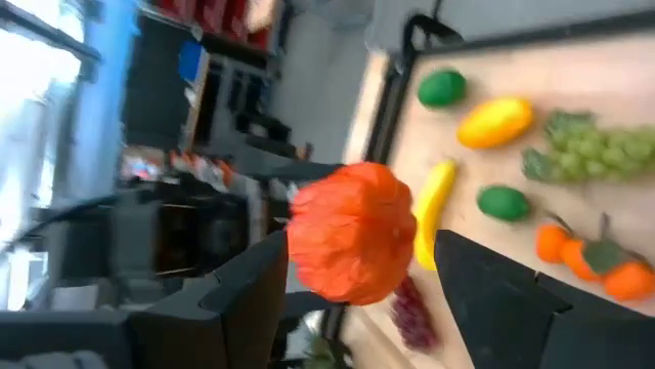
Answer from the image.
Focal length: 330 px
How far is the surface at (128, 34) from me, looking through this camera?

3.977 m

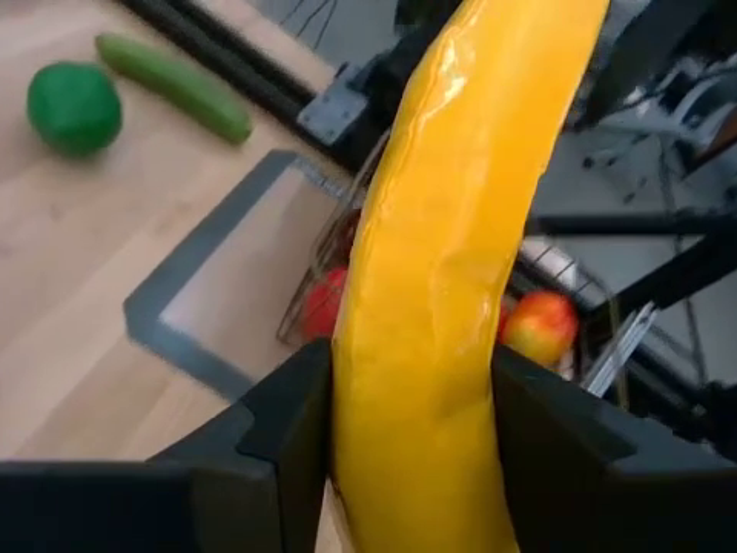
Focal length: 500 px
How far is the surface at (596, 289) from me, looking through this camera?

0.649 m

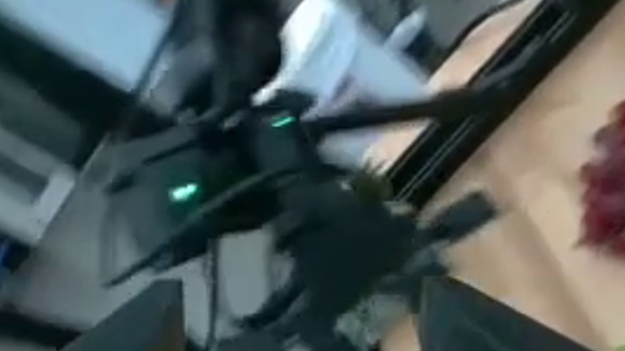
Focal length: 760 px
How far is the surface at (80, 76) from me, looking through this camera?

0.691 m

